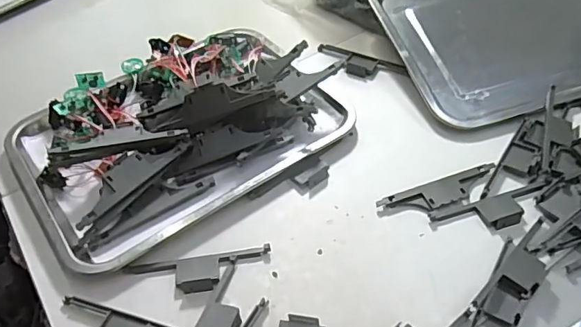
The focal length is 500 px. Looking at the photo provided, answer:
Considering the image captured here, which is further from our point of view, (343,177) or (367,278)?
(343,177)

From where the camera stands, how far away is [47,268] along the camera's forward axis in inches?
19.37

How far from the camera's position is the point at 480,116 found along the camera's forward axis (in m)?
0.595

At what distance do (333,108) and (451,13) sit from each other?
24.6cm

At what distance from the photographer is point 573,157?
0.532 m

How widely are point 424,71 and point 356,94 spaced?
90 millimetres

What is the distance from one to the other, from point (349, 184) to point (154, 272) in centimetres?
21.9

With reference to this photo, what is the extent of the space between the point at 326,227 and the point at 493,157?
203mm

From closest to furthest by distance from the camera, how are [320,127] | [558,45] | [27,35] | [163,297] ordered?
[163,297] → [320,127] → [558,45] → [27,35]

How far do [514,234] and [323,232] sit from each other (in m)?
0.187

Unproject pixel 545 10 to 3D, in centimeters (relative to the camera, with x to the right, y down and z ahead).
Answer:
(37.0, -22.2, 72.7)

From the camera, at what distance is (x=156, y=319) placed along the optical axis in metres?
0.440

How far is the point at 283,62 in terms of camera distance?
599 mm

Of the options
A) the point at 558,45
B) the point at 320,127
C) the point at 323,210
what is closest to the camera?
the point at 323,210

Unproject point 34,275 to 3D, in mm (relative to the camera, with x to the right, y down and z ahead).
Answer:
(-249, 109, 488)

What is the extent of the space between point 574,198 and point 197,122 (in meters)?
0.388

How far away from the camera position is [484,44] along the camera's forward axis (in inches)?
27.16

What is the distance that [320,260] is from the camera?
481 millimetres

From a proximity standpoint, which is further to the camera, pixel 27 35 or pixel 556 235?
pixel 27 35

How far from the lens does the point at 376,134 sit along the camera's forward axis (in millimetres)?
597

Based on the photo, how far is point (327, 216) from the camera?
51.5cm

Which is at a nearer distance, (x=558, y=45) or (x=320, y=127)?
(x=320, y=127)

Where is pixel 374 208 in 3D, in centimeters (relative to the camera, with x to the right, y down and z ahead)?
(8.6, 4.7, 51.7)
